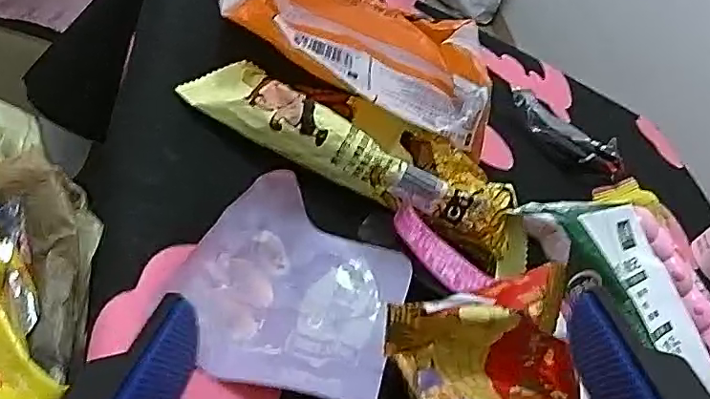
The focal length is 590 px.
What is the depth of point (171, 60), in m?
0.252
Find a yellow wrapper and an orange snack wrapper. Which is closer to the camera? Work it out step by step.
Yellow wrapper: at (330, 133), depth ≈ 22.5 cm
Orange snack wrapper: at (420, 68), depth ≈ 30.3 cm
Compare the depths: 22.5 < 30.3
Closer to the camera: yellow wrapper
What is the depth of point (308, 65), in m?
0.239
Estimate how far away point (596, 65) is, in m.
1.414
